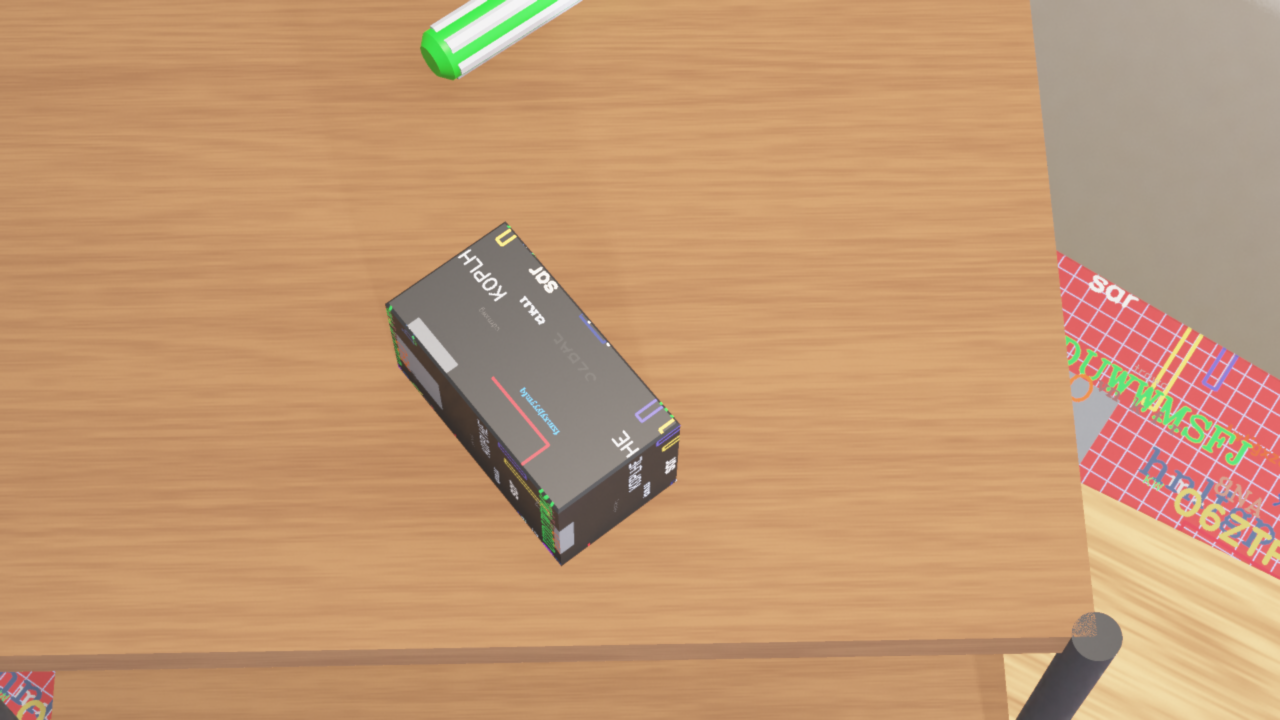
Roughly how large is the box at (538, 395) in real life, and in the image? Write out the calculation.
True size ~ 8.5 cm
Endpoints: (436, 269), (633, 511)
Apparent size = sqrt((633 - 436)**2 + (511 - 269)**2) = 312 px
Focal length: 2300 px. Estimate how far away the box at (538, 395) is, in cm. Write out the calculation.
Distance = focal length * true size / apparent size = 2300 * 8.5 / 312 = 62.7 cm
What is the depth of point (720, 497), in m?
0.64
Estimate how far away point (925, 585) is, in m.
0.63
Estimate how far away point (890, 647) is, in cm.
62.8
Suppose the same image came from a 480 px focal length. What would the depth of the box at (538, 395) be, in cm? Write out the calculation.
Distance = focal length * true size / apparent size = 480 * 8.5 / 312 = 13.1 cm
